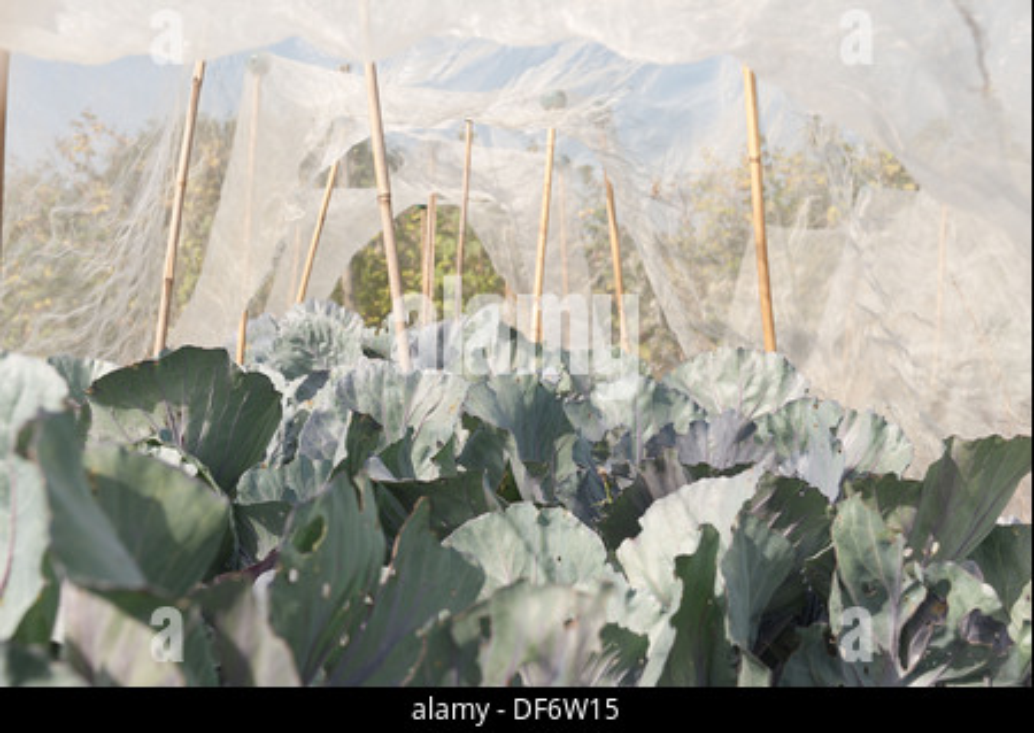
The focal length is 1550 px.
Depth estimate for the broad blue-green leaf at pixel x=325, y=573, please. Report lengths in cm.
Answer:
Close to 212 centimetres.
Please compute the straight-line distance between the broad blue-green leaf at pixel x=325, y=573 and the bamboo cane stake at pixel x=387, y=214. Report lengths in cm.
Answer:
About 213 centimetres.
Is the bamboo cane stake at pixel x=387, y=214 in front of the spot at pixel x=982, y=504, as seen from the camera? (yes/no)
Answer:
No.
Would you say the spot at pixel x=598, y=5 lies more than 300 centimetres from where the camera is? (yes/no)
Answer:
Yes.
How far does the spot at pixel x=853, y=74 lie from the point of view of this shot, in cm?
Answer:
Close to 352 centimetres.
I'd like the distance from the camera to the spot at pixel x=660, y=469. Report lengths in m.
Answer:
Somewhere near 2.70 metres.
